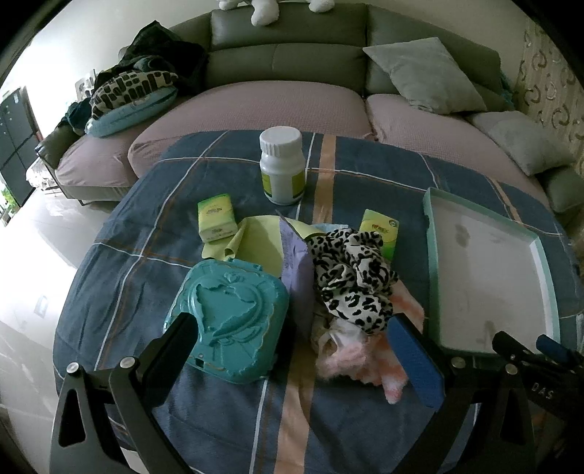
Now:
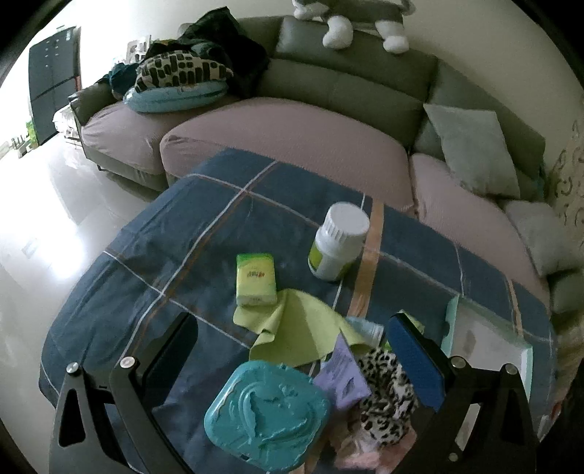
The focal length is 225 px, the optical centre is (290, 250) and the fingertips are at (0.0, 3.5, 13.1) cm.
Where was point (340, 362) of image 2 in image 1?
[288, 246]
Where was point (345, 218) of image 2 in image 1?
[277, 134]
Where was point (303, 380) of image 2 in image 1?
[250, 267]
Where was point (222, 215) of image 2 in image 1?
[183, 180]
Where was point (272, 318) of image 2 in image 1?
[233, 239]
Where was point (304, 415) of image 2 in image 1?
[252, 298]
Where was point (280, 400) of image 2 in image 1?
[225, 286]
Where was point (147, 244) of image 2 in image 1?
[124, 222]
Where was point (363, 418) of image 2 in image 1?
[326, 296]
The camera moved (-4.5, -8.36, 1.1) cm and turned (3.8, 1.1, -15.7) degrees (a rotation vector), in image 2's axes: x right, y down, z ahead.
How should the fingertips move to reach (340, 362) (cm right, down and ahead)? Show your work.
Same point in image 1: (288, 246)
Lens distortion: too large to triangulate
Depth ≈ 15.9 cm
Right of the camera ≈ 3.9 cm
Down from the camera ≈ 8.9 cm
From the fingertips = (right, down, depth) − fingertips = (3.9, 8.9, 15.9) − (0.0, 3.5, 13.1) = (3.9, 5.4, 2.8) cm
Between the fingers? no
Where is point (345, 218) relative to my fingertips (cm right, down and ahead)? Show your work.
Same point in image 1: (277, 134)
Lens distortion: too large to triangulate
Depth ≈ 23.3 cm
Right of the camera = (x − centre x) × depth / focal length = (345 − 290) × 23.3 / 225 = 5.7 cm
Down from the camera = (y − centre y) × depth / focal length = (218 − 250) × 23.3 / 225 = -3.3 cm
From the fingertips = (right, down, depth) − fingertips = (5.7, -3.3, 23.3) − (0.0, 3.5, 13.1) = (5.7, -6.8, 10.2) cm
Between the fingers? no
